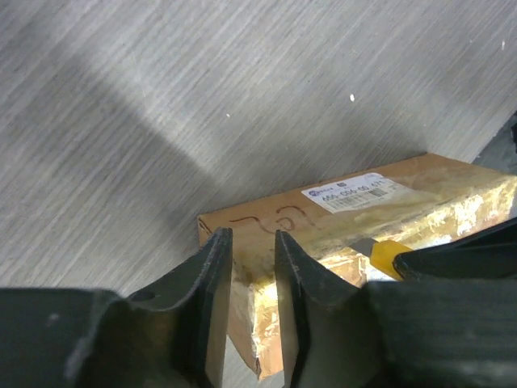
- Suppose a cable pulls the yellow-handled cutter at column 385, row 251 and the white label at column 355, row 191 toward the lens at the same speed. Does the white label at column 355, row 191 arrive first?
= no
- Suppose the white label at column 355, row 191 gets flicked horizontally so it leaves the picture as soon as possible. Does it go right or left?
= right
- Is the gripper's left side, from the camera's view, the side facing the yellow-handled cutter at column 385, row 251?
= no
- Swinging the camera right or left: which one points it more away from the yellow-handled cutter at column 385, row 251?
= left
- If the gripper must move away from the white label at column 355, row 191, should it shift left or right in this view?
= left
